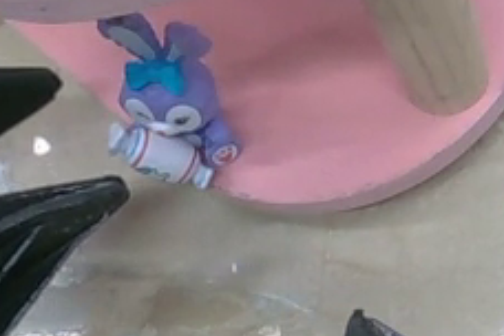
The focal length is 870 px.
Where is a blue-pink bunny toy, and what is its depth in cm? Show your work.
Location: (171, 91)
Edges: (123, 104), (212, 78)
Size in the image = √((212 - 123)² + (104 - 78)²) = 93 px
True size ≈ 3.4 cm
Depth = focal length · true size / size in the image = 870 · 3.4 / 93 = 31.8 cm
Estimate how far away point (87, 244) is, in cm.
40.3
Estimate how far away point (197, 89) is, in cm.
30.9
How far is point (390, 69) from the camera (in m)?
0.33
